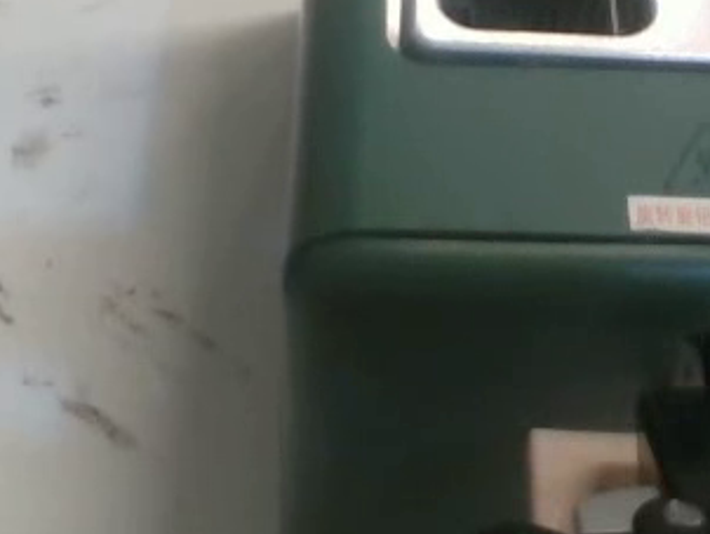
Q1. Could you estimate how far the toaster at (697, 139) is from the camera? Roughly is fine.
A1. 21 centimetres.

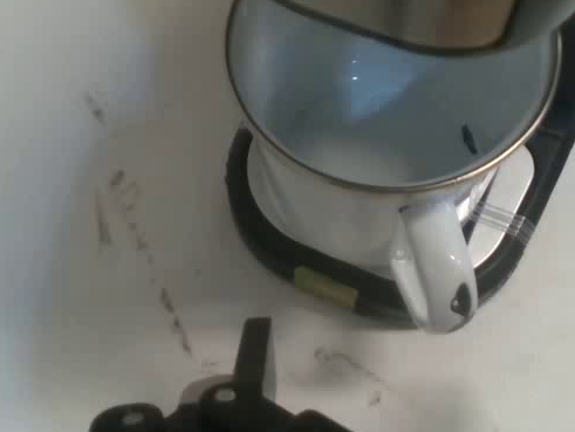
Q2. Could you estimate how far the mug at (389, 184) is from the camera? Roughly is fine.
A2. 17 centimetres.

